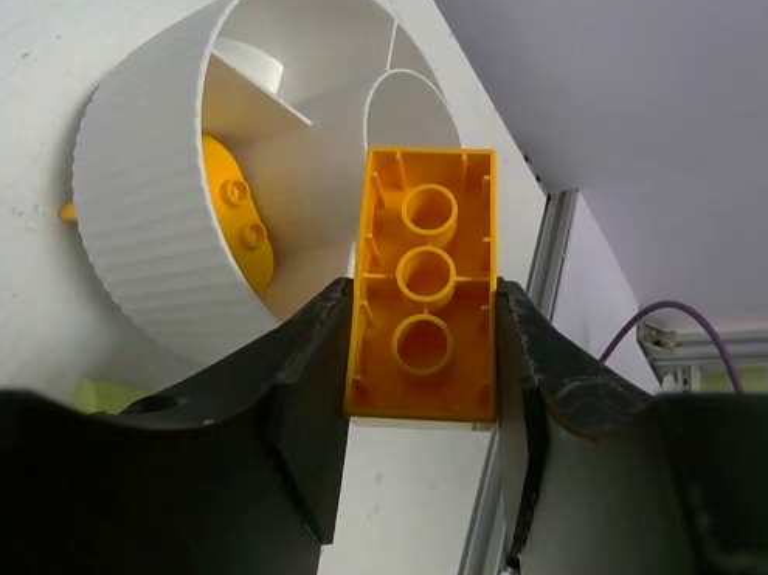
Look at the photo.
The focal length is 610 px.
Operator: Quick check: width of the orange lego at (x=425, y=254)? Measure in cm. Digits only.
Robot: 3.1
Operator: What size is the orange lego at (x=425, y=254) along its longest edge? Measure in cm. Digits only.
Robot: 6.3
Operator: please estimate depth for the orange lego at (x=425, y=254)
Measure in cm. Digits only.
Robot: 13.8
